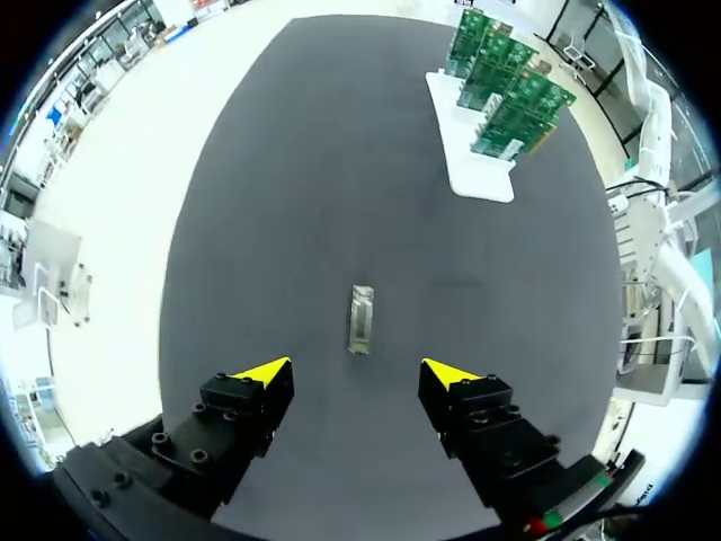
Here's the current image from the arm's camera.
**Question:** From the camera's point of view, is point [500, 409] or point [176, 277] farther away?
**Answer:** Point [176, 277] is deeper.

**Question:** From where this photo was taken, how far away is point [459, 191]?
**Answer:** It's 22.5 cm away.

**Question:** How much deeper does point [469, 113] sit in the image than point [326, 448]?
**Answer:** That's about 6.5 cm.

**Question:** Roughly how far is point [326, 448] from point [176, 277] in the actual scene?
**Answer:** That's roughly 24.0 cm.

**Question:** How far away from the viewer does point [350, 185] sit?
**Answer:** 22.6 cm.

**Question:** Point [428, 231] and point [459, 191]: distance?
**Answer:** About 6.1 cm, straight-line.

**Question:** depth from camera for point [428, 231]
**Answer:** It's roughly 22.0 cm from the lens.

